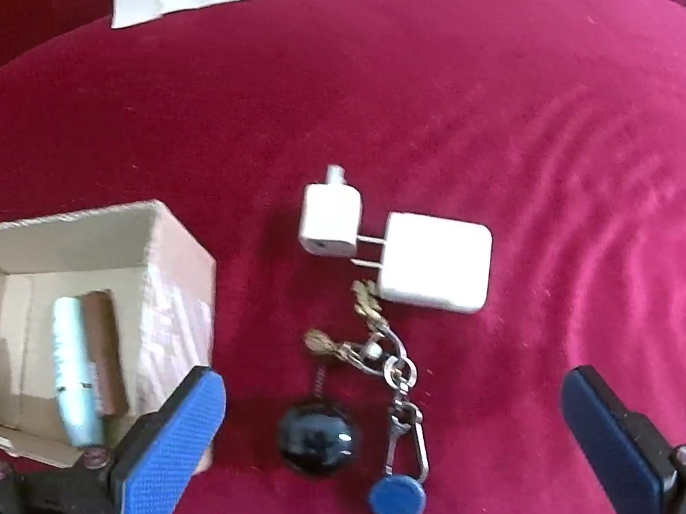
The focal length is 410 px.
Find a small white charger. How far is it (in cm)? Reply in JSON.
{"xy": [330, 220], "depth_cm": 20.3}
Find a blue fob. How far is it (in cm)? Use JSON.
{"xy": [397, 497], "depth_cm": 17.0}
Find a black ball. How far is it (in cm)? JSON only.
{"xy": [315, 434], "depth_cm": 15.6}
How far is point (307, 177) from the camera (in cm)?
23.6
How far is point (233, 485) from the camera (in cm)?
17.3
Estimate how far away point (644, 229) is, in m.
0.239
